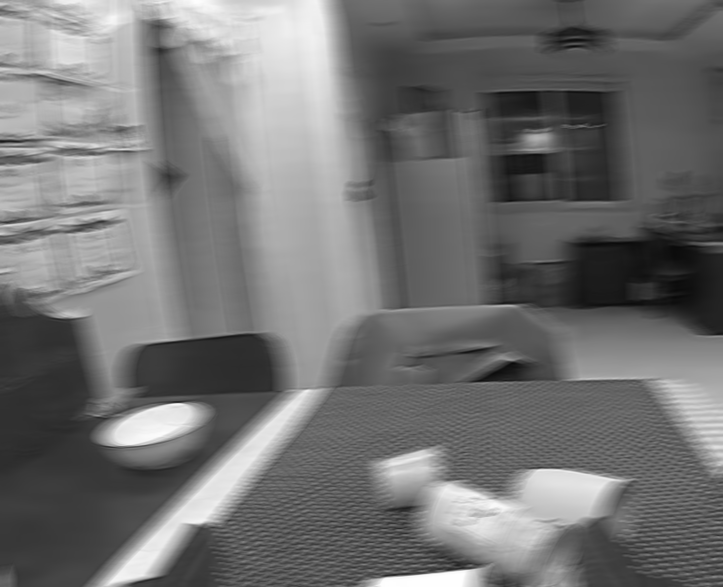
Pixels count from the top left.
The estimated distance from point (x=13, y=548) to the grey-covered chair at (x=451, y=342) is 93.0cm.
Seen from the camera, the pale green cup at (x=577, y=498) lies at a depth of 40.7cm.
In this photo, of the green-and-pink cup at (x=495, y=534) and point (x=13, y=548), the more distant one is point (x=13, y=548).
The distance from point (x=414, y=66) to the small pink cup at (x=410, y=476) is 481.4cm.
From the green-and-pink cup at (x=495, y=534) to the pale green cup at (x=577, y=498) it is 8.2cm.
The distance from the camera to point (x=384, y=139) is 390.6cm.
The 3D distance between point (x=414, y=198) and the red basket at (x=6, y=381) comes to 341.9cm.
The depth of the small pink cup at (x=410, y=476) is 53.0cm.
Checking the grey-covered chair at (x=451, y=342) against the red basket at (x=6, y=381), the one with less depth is the red basket.
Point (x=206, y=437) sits 81.3cm from the camera.
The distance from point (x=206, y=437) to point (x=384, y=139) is 341.7cm.
